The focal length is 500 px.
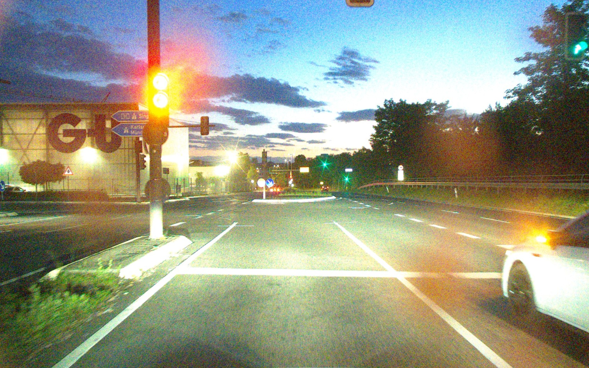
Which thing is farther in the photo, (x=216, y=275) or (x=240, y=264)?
(x=240, y=264)

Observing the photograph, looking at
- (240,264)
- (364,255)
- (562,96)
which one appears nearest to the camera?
(240,264)

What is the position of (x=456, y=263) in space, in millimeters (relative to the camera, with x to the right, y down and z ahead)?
(3073, 1440, 9527)

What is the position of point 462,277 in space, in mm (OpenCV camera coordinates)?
(2694, 1430, 8078)

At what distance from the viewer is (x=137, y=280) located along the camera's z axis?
7.47 m

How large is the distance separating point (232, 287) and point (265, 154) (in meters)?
31.2

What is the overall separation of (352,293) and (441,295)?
1.17 m

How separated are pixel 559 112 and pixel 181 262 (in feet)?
101

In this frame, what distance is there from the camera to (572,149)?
3108cm

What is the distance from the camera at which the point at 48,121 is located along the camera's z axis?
218 ft

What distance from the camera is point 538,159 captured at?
3557 centimetres

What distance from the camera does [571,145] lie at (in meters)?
32.6

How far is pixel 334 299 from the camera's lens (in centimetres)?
655

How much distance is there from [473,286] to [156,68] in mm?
8029

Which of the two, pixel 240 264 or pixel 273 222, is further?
pixel 273 222

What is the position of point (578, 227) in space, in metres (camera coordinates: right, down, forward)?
(2.76, 0.40, 4.86)

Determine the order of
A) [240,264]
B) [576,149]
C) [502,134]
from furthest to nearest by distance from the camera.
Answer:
[502,134]
[576,149]
[240,264]

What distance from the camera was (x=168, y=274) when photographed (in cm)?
812

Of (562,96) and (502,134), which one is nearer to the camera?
(562,96)

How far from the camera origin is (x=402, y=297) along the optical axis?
260 inches

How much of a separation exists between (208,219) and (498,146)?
31001 mm

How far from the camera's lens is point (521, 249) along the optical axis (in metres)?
5.69

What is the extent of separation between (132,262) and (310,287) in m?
3.06
